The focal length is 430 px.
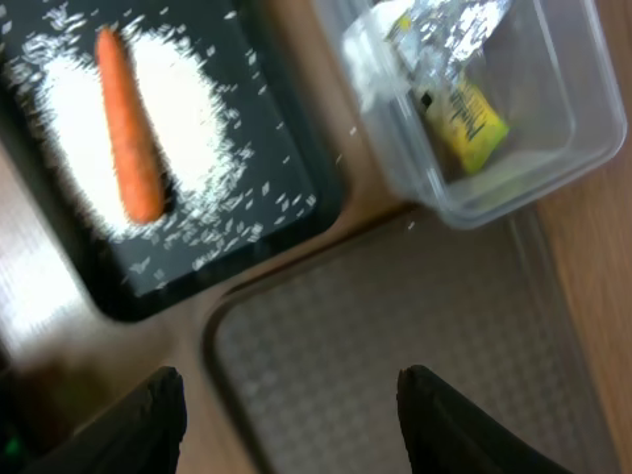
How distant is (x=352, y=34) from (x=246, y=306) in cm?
21.8

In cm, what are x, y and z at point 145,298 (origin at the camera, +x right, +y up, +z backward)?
(-13.0, -4.6, -31.6)

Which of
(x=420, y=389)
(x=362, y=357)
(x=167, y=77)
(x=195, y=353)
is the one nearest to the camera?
(x=420, y=389)

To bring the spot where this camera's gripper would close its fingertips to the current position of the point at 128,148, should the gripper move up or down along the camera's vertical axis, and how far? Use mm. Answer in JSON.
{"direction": "up", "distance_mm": 94}

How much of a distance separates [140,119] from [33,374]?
21.1 cm

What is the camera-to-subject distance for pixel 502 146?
0.358 m

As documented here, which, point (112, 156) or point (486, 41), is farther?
point (486, 41)

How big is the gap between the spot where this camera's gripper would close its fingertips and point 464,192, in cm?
24.4

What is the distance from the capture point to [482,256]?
0.372 meters

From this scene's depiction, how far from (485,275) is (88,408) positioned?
0.342 m

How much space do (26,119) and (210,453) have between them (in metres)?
0.295

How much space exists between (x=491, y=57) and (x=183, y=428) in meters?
0.355

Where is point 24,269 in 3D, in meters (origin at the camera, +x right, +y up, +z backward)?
(-0.215, -0.024, -0.300)

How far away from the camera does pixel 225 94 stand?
1.028 feet

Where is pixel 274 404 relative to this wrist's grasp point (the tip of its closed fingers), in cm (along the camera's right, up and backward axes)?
(-2.8, -10.6, -25.8)

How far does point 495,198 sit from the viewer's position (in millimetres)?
276

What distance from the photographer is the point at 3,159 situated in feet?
0.943

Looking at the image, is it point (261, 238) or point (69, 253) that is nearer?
point (69, 253)

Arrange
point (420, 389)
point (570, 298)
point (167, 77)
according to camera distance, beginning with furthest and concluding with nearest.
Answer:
point (570, 298) > point (167, 77) > point (420, 389)

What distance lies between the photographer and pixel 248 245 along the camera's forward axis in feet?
1.080

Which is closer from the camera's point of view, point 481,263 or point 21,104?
point 21,104

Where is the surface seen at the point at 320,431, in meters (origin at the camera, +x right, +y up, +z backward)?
(0.003, -0.166, -0.365)

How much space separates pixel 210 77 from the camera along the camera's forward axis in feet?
1.016

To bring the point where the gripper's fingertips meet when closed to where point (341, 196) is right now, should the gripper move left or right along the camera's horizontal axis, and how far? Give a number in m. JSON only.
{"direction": "right", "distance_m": 0.026}

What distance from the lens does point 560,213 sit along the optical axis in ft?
1.266

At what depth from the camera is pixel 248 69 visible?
31.5 cm

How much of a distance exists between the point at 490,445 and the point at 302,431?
1.087 feet
